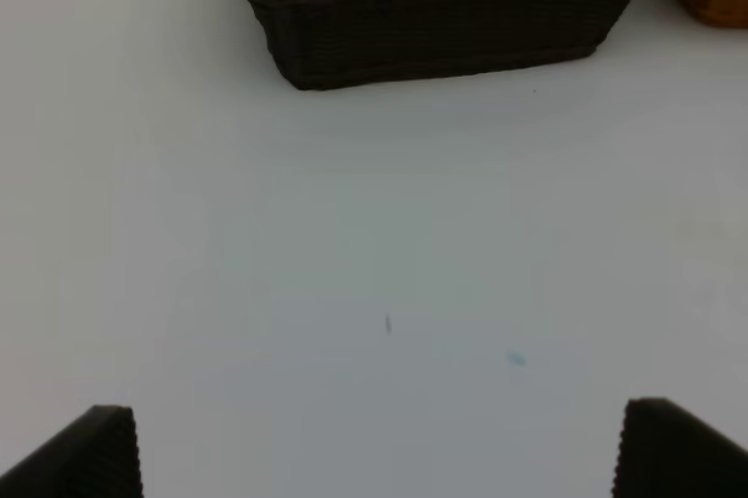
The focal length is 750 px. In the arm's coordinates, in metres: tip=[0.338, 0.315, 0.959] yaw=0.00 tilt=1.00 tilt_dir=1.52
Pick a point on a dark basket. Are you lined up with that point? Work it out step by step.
Dark basket: at (451, 35)
Where the gripper would land if it went straight down: below the image
Error right in the image ~ 0.080 m
Error up in the image ~ 0.358 m
Image right, in the arm's axes = (cos(yaw), sin(yaw)) = (cos(0.00), sin(0.00)) = (1.000, 0.000)
Image up, in the arm's axes = (-sin(yaw), cos(yaw)) = (0.000, 1.000)
Move = error right * image right + error up * image up = 0.080 * (1.000, 0.000) + 0.358 * (0.000, 1.000) = (0.080, 0.358) m
New position = tip + move = (0.338, 0.315) + (0.080, 0.358) = (0.418, 0.673) m
Length of the move = sqrt(0.080**2 + 0.358**2) = 0.367 m
Lined up (within 0.02 m)? 0.367 >= 0.02, so no
